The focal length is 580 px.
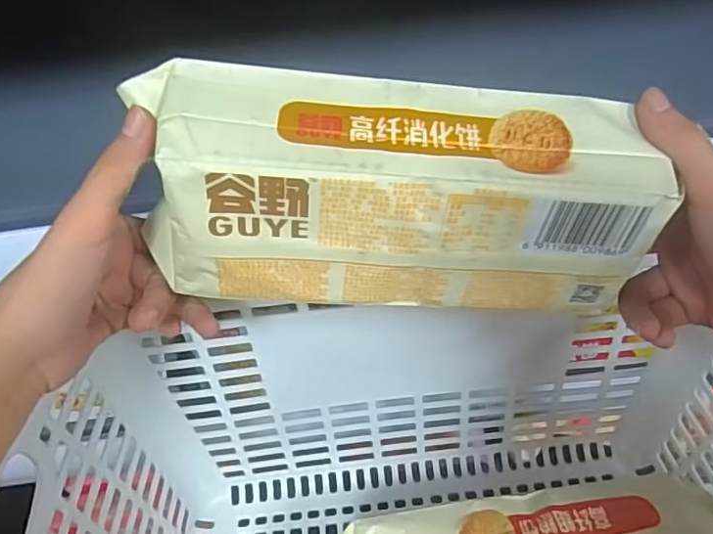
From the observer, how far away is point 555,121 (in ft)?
0.82

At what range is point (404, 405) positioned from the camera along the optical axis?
427 mm

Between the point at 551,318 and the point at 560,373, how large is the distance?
6.0 cm

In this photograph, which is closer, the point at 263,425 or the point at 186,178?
the point at 186,178

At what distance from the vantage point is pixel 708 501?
1.164 feet

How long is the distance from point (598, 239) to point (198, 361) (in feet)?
0.84

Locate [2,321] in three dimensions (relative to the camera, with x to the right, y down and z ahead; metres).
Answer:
(-0.138, 0.021, 0.232)

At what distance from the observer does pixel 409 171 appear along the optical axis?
0.742 feet

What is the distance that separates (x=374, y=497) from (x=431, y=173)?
31.8 centimetres

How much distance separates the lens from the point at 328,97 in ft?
0.81

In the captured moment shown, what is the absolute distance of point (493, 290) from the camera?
272 millimetres

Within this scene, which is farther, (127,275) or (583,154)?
(127,275)

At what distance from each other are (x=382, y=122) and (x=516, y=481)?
0.34 meters

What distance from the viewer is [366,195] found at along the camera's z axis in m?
0.23

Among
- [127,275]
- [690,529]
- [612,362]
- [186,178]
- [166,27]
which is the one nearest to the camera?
[186,178]

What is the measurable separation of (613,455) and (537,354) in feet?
0.46

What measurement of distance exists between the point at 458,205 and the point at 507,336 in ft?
0.58

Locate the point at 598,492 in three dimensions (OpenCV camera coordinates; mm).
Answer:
(153, 143, 363)

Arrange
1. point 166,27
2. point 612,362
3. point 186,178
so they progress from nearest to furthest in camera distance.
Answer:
1. point 186,178
2. point 612,362
3. point 166,27

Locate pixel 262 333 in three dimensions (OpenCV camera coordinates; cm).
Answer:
(-5.9, 4.2, 37.1)

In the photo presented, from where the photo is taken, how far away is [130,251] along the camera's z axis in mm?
297

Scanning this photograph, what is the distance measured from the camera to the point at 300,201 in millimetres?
231
